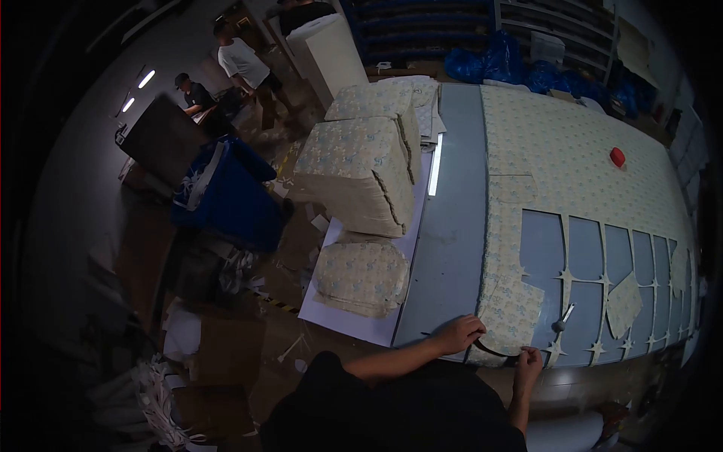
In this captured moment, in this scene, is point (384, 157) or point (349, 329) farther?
point (349, 329)

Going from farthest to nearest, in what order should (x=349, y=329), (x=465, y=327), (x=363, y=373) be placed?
(x=349, y=329) > (x=465, y=327) > (x=363, y=373)

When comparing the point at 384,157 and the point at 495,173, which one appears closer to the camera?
the point at 384,157

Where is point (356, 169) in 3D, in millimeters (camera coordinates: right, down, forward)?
(-10, -104, 447)

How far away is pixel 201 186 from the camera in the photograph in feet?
4.558

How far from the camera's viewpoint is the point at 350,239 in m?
0.723

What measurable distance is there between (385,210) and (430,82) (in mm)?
766

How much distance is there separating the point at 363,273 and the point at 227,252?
6.304ft

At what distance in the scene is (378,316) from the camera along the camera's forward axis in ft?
2.041

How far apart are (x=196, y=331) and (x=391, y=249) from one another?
51.23 inches

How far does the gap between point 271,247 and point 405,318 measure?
160.4 cm

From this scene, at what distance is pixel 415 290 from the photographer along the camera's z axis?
0.628m

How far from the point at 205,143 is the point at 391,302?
6.290ft

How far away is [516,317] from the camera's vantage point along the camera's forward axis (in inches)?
19.09

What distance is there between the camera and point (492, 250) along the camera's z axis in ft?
1.944

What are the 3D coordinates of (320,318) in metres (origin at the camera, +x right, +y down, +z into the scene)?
(-0.127, 0.296, 0.668)

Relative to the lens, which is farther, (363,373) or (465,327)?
(465,327)

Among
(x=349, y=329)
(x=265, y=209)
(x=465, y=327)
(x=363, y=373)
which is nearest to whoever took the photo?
(x=363, y=373)

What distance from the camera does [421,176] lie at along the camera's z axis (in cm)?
76.8

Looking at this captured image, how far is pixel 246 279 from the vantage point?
1963 millimetres

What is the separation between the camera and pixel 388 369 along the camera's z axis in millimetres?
446

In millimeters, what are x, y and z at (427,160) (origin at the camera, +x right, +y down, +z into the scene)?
(244, -232, 816)

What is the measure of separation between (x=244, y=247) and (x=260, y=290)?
0.484 meters
